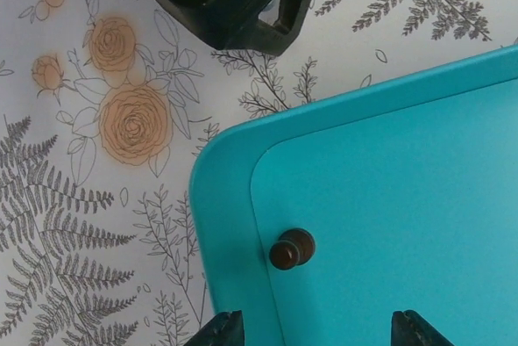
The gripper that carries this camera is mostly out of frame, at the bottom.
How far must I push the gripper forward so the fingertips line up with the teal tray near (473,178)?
7.0 cm

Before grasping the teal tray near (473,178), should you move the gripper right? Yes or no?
yes

